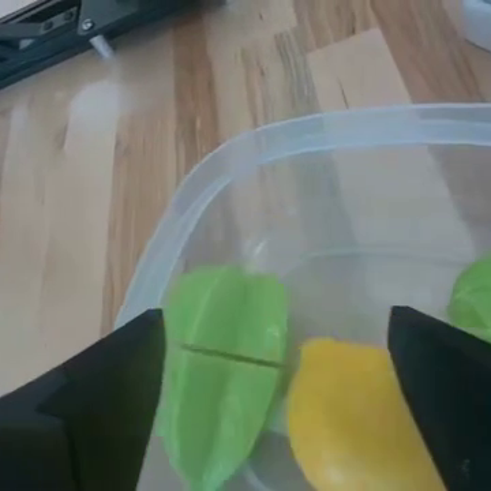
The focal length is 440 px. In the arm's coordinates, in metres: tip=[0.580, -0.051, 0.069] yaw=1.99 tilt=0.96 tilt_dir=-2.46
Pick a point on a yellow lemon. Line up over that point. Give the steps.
Yellow lemon: at (360, 450)
Where the gripper would land: (307, 360)
Offset right in the image ≈ 0.012 m
Offset up in the image ≈ -0.026 m
Image right, in the arm's axes = (cos(yaw), sin(yaw)) = (cos(1.99), sin(1.99)) = (-0.407, 0.913)
Image up, in the arm's axes = (-sin(yaw), cos(yaw)) = (-0.913, -0.407)
Move = offset right × image right + offset up × image up = 0.012 × (-0.407, 0.913) + (-0.026) × (-0.913, -0.407) = (0.019, 0.022) m
New position = tip + move = (0.580, -0.051) + (0.019, 0.022) = (0.599, -0.029) m
Distance to move = √(0.019² + 0.022²) = 0.029 m
Lined up already (within 0.02 m)? 0.029 ≥ 0.02, so no
